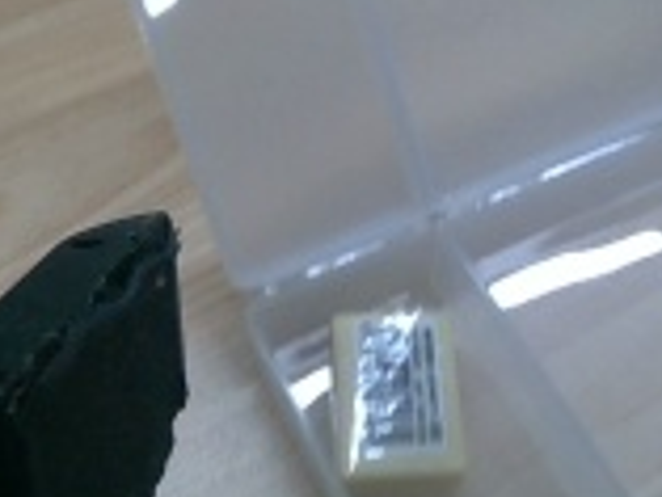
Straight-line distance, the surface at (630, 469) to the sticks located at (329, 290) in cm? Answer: I don't see any sticks in this image.
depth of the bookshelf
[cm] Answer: This image doesn't seem to have a bookshelf in it.
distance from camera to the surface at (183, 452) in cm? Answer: I'd say 17.6 cm.
